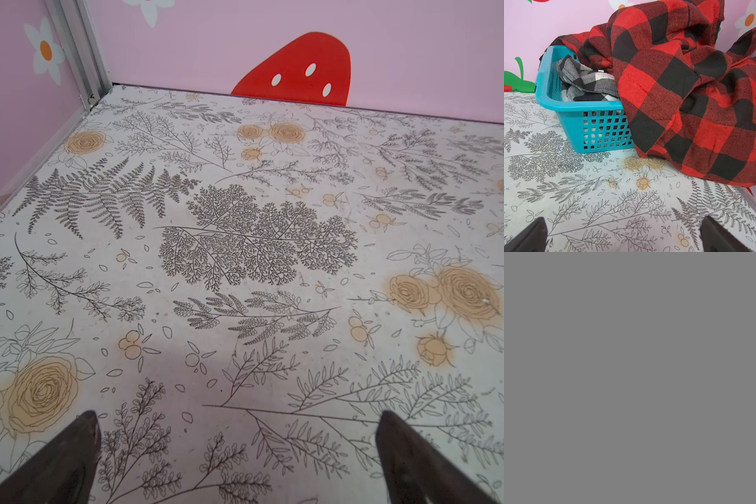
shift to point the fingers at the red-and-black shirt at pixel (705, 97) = 109 mm right; 38 mm up
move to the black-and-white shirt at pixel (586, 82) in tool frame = 53 mm left; 48 mm up; 187 mm forward
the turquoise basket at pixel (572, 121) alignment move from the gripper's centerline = 63 mm left; 14 mm up
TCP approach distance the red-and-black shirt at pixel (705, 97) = 142 mm
